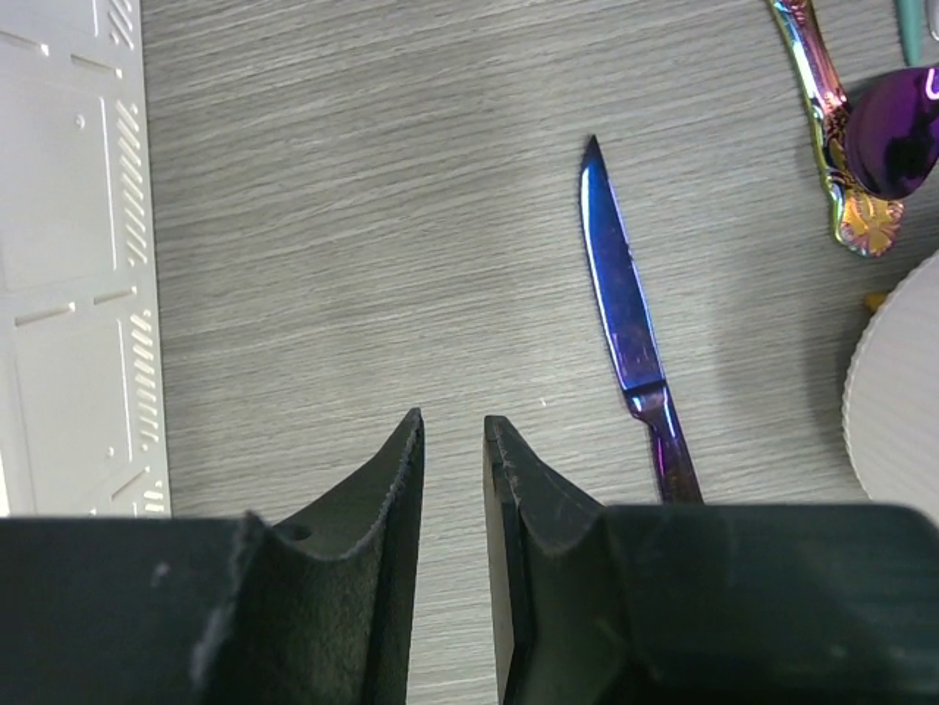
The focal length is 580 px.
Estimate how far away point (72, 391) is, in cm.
20.0
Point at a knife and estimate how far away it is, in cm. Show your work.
Location: (624, 315)
Edges: (606, 331), (651, 318)
Apparent span = √((651 - 606)² + (331 - 318)²) = 47 px
Physical span ≈ 1.9 cm
Distance = focal length × physical span / apparent span = 580 × 1.9 / 47 = 23.4 cm
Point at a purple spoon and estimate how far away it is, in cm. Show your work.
Location: (891, 138)
Edges: (892, 74), (892, 199)
Apparent span = 199 - 74 = 125 px
Physical span ≈ 4.4 cm
Distance = focal length × physical span / apparent span = 580 × 4.4 / 125 = 20.4 cm
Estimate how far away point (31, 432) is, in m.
0.182
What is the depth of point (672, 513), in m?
0.035
